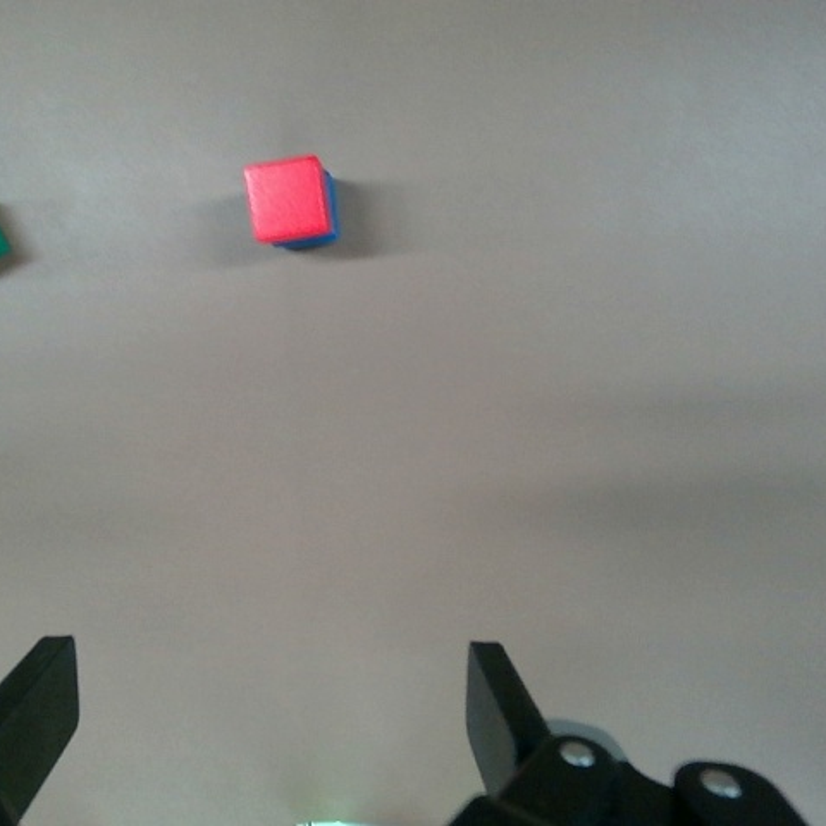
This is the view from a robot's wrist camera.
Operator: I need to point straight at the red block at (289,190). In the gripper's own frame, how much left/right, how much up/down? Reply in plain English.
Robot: Aligning the claw with the red block at (289,190) in the gripper's frame takes 0.8 centimeters left and 17.6 centimeters up.
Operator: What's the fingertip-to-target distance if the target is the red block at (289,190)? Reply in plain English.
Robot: From the fingertips, the distance to the red block at (289,190) comes to 34.7 centimeters.
